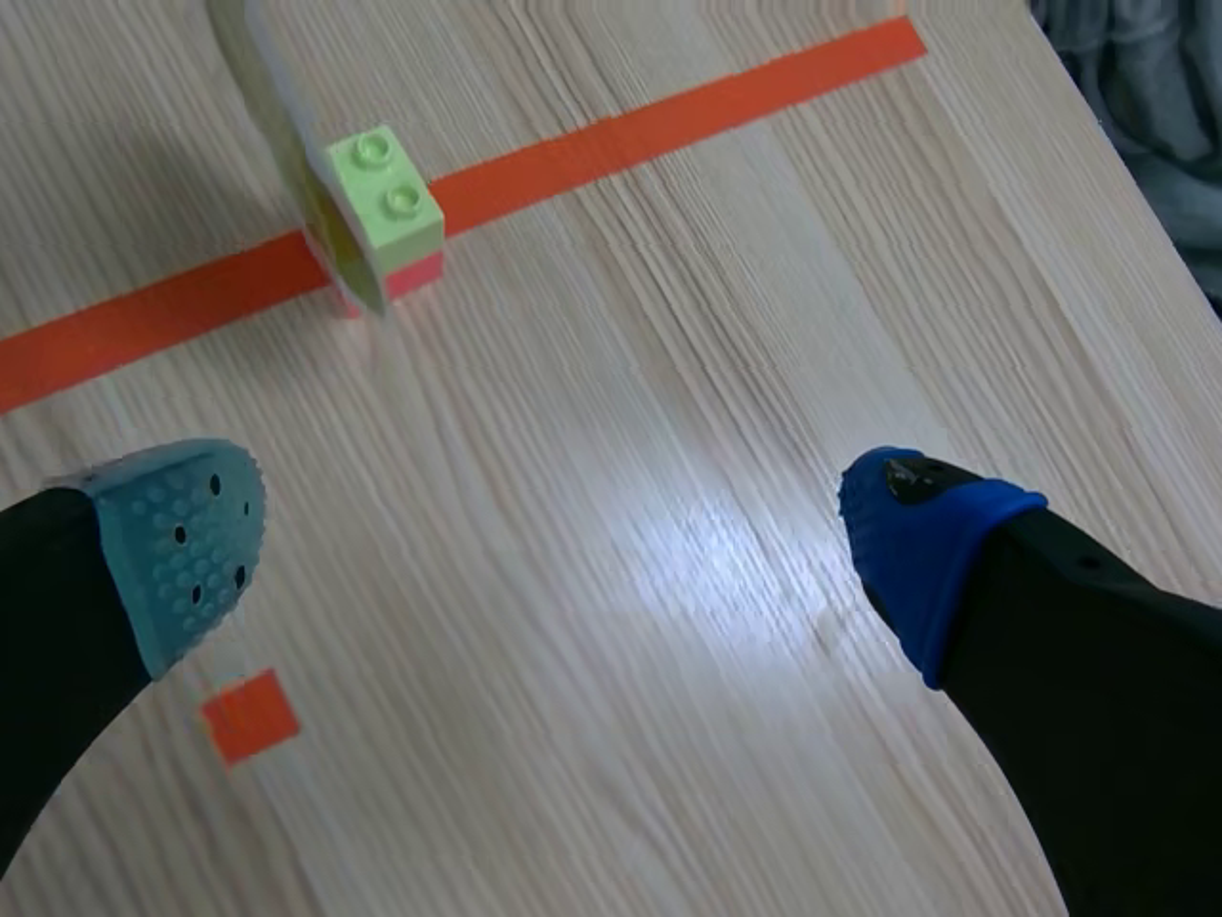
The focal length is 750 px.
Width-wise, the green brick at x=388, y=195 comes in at 2 cm.
